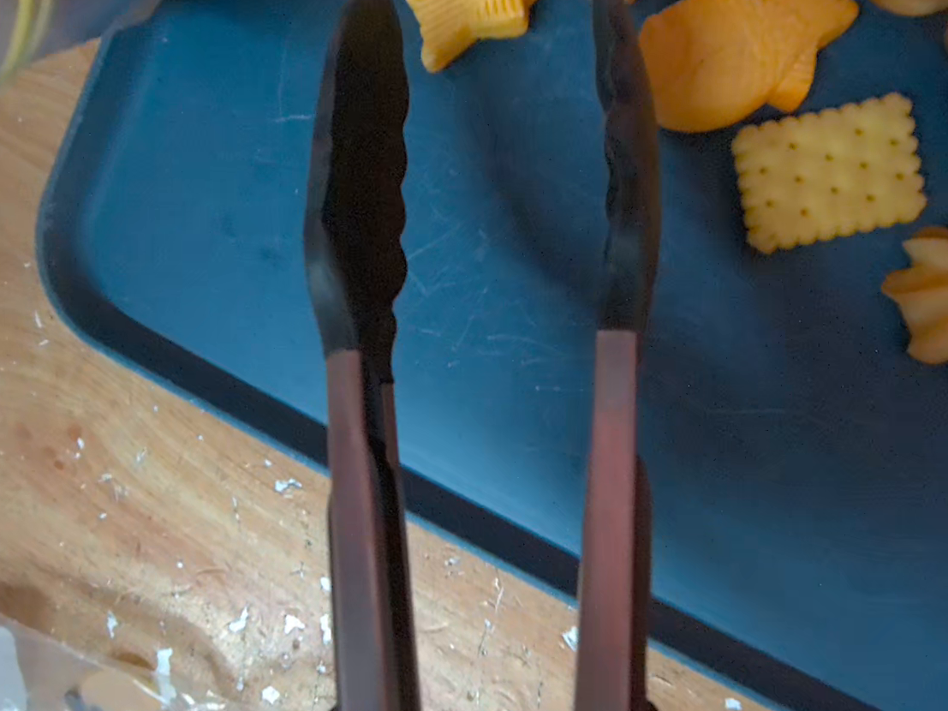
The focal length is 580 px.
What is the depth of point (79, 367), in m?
0.194
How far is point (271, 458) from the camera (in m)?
0.189
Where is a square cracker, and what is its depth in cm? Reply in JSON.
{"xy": [828, 167], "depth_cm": 15.9}
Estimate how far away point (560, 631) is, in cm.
18.0
